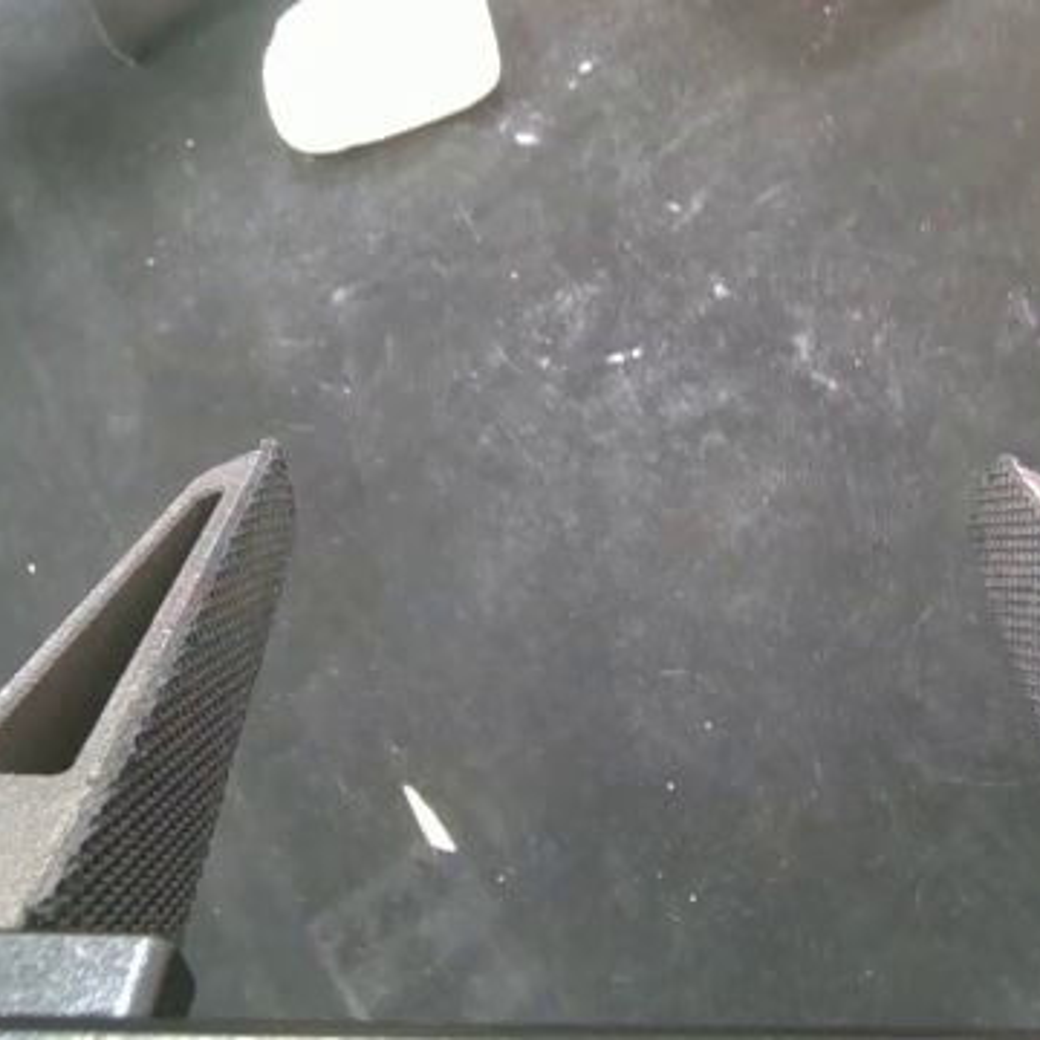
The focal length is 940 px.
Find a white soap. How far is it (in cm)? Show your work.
Pixel: (379, 67)
Opposite edges: (264, 78), (498, 78)
Size in the image = 498 - 264 = 234 px
Physical size ≈ 9.0 cm
Distance from the camera = focal length * physical size / size in the image = 940 * 9.0 / 234 = 36.2 cm
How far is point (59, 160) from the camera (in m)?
0.39
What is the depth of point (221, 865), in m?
0.27
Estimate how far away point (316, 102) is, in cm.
34.2
